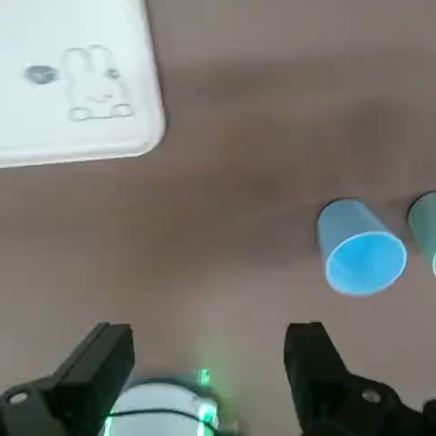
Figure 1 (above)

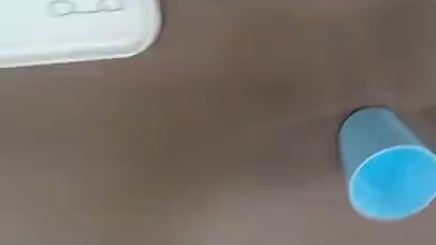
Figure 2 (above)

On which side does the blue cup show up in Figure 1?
Right
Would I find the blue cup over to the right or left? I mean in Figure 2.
Right
